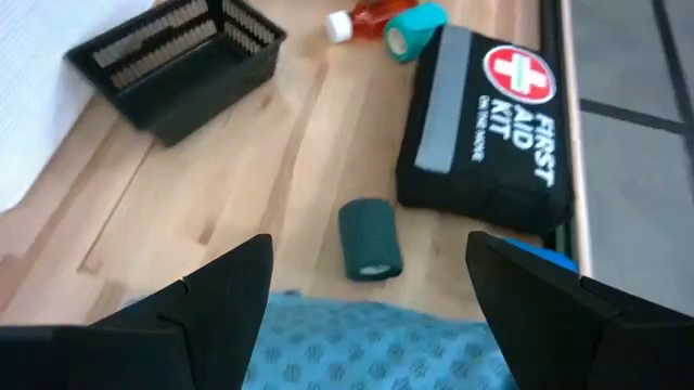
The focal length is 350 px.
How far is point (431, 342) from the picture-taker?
0.198 m

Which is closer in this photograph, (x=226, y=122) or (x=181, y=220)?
(x=181, y=220)

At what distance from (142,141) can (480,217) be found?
0.308 meters

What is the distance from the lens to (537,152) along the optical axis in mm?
269

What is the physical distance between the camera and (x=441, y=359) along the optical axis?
193 mm

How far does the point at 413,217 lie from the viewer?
0.307 metres

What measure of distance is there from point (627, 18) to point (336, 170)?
2.274 m

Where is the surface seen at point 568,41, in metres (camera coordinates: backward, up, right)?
(-0.405, 0.175, 0.258)

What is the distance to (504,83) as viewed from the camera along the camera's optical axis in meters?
0.296

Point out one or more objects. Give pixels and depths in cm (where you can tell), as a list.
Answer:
- lighter green tub [414,29]: 34.8 cm
- small black mesh tray [175,59]
- dark green tub [369,238]: 25.1 cm
- red bottle [369,18]: 38.4 cm

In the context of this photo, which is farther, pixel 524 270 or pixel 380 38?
pixel 380 38

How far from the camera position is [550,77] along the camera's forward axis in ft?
1.017

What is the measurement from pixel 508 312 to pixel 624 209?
1.591m

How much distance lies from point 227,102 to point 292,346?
0.235 meters

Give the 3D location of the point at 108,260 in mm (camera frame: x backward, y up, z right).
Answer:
(-273, -53, -185)

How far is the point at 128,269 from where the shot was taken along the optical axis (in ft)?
0.891

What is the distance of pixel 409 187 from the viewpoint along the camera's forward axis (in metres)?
0.277
